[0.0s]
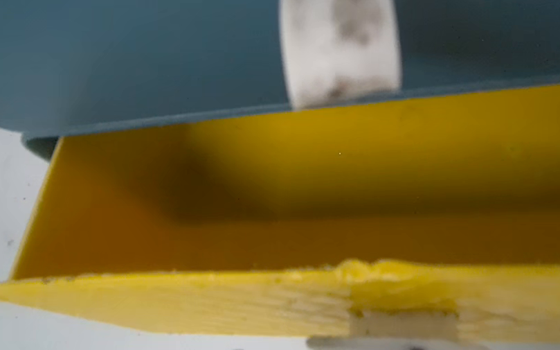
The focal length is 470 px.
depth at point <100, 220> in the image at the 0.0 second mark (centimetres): 15.0
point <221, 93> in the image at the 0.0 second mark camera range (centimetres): 8.8
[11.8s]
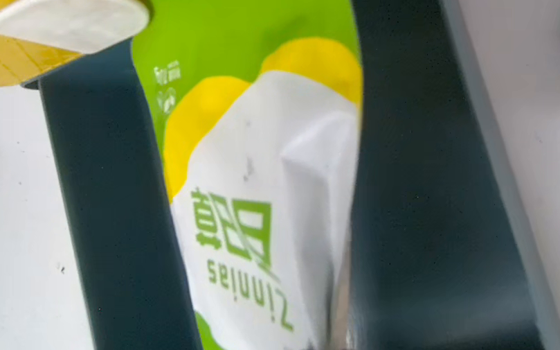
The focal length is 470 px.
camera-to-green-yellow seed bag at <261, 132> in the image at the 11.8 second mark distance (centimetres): 10.2
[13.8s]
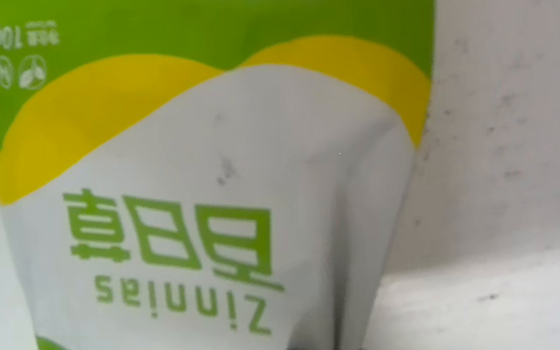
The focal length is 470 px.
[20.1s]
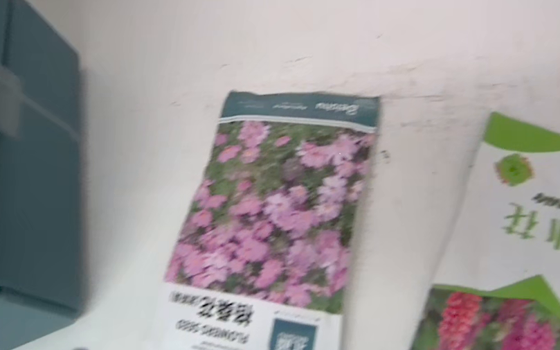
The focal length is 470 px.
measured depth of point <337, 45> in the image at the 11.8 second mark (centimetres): 8.9
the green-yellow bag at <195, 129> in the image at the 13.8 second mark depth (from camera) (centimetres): 9.9
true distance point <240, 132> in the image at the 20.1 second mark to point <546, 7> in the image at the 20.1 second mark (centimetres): 22.1
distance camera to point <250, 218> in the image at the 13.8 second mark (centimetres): 10.2
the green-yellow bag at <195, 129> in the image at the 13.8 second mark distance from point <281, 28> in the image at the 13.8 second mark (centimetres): 2.7
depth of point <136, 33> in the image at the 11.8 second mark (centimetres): 14.4
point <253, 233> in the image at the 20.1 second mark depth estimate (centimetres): 28.5
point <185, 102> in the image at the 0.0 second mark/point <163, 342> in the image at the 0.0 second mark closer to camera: point <185, 102> in the image at the 0.0 second mark
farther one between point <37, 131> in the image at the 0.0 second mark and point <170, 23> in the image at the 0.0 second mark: point <37, 131> in the image at the 0.0 second mark
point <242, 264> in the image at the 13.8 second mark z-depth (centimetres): 10.6
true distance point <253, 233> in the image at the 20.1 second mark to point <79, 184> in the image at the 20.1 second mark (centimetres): 13.3
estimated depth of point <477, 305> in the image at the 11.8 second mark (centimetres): 19.3
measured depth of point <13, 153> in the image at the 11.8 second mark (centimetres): 34.0
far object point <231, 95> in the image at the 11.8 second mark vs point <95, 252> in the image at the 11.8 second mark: point <95, 252> in the image at the 11.8 second mark
